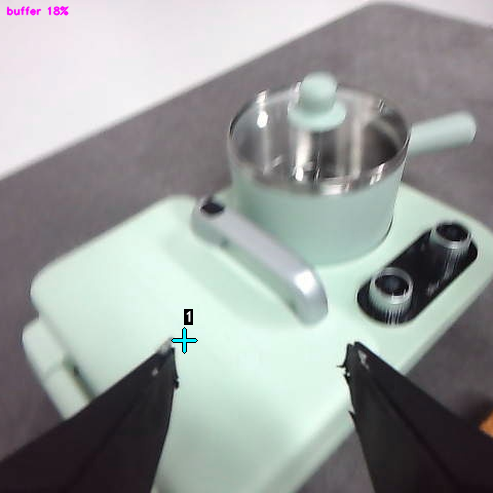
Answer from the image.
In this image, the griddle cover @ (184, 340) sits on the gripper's left.
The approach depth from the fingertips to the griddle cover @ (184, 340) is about 0.18 metres.
